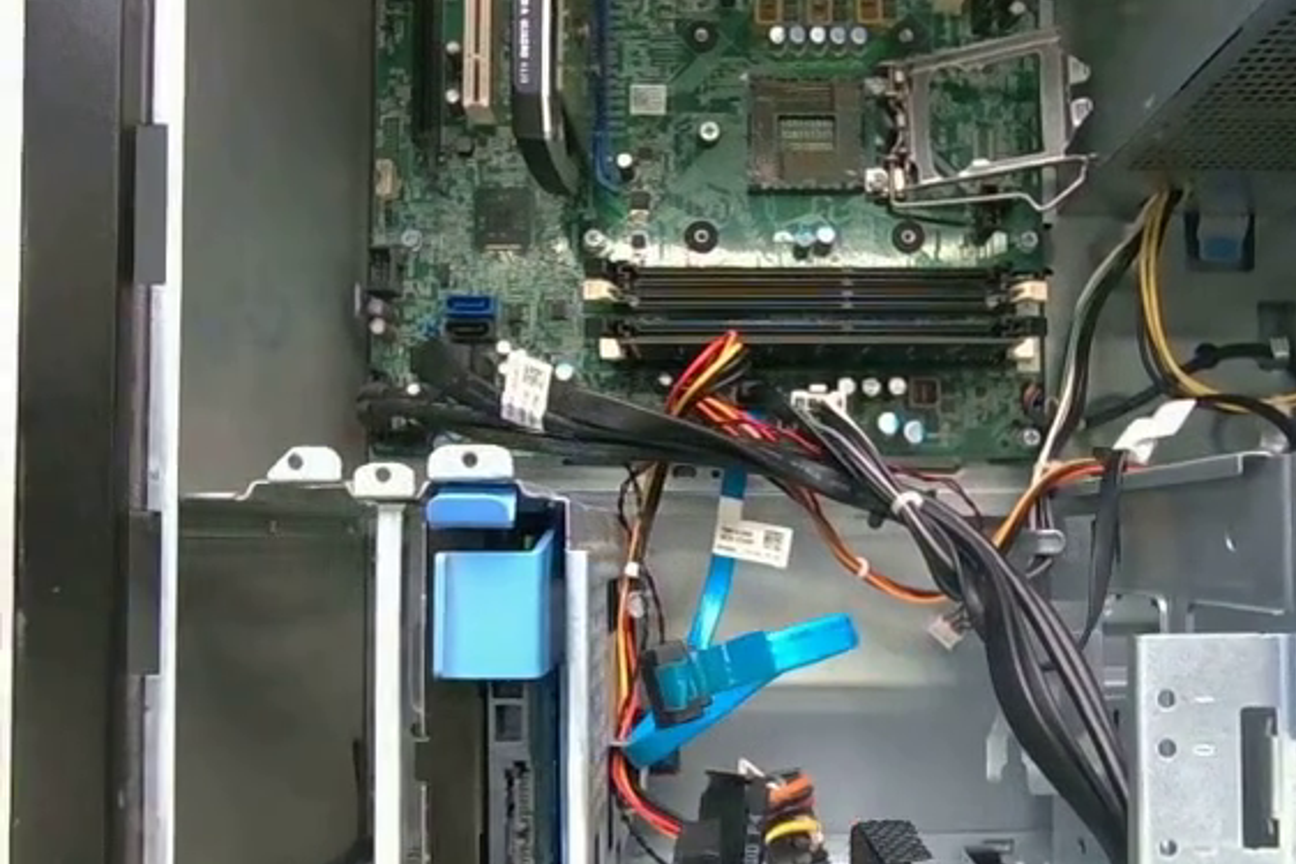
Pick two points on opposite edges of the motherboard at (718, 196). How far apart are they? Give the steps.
True span ~ 24.1 cm
Endpoints: (374, 182), (1045, 210)
Apparent span = sqrt((1045 - 374)**2 + (210 - 182)**2) = 672 px
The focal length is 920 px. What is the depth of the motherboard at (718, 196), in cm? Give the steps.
Distance from the camera = focal length * true span / apparent span = 920 * 24.1 / 672 = 33.0 cm
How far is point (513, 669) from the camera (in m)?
0.19
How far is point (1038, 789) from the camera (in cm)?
28.5
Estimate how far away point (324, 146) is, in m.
0.29
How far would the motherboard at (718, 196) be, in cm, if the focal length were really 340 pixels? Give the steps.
Distance from the camera = focal length * true span / apparent span = 340 * 24.1 / 672 = 12.2 cm
